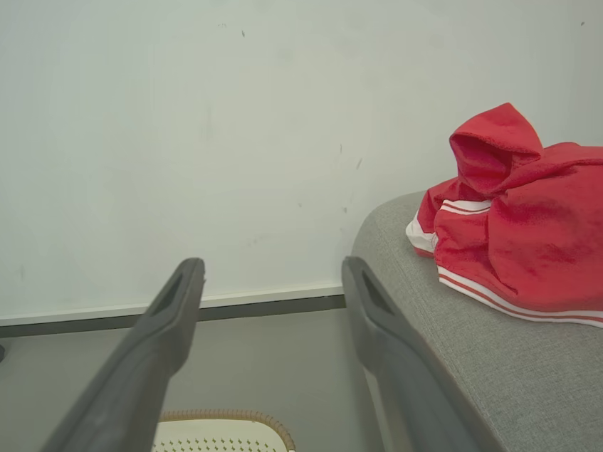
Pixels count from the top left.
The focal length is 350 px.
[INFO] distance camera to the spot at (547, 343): 25.9 centimetres.
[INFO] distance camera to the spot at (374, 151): 67.9 centimetres.
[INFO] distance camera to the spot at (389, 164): 68.9 centimetres.
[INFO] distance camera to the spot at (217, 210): 72.4 centimetres.
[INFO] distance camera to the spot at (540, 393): 23.2 centimetres.
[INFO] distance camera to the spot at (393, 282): 41.4 centimetres.
